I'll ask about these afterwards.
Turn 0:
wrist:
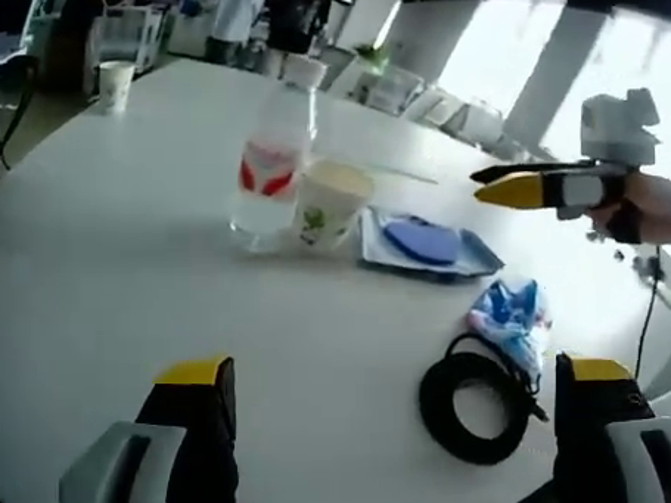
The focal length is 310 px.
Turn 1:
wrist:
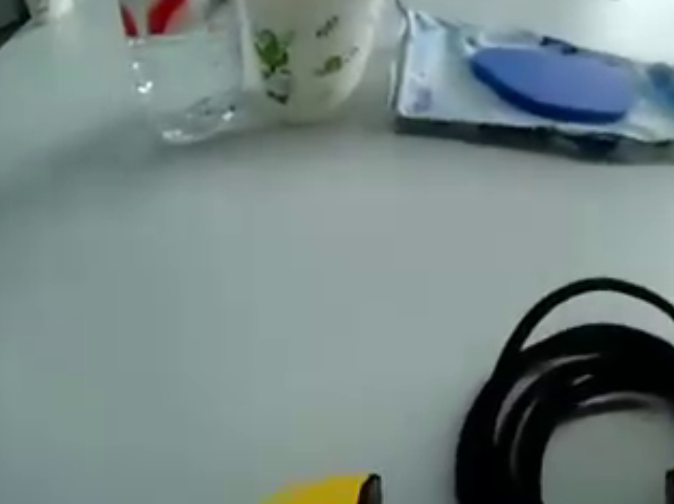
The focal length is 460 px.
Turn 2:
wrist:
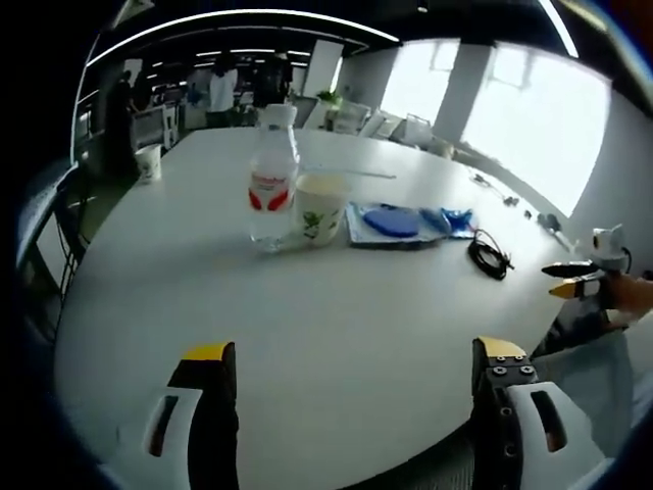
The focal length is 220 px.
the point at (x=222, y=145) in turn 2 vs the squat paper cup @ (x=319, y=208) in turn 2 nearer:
the squat paper cup @ (x=319, y=208) in turn 2
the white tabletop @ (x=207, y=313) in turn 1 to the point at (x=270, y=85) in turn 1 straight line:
4 inches
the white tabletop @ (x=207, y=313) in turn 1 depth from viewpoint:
7 inches
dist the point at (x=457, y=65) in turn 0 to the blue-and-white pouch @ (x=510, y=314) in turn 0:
173 inches
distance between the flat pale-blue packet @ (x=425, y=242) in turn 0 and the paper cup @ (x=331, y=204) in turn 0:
7 inches
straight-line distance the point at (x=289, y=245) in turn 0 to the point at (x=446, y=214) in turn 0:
13 inches
